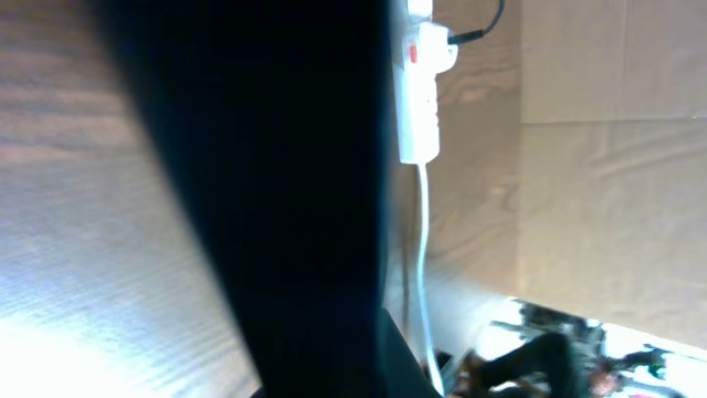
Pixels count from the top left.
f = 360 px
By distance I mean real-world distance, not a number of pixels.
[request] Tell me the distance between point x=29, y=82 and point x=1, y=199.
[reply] roughly 62 mm
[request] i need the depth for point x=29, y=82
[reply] 184 mm or so.
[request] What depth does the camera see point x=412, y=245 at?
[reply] The depth is 482 mm.
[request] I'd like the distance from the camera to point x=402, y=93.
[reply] 399 mm from the camera.
